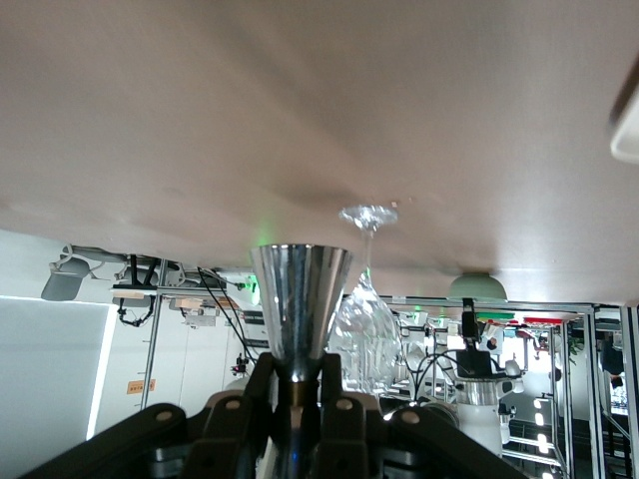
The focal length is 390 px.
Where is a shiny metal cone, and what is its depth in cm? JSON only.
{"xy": [301, 276], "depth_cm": 13.2}
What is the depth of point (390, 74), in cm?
19.9
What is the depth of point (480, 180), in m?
0.329
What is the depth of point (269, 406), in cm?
13.9
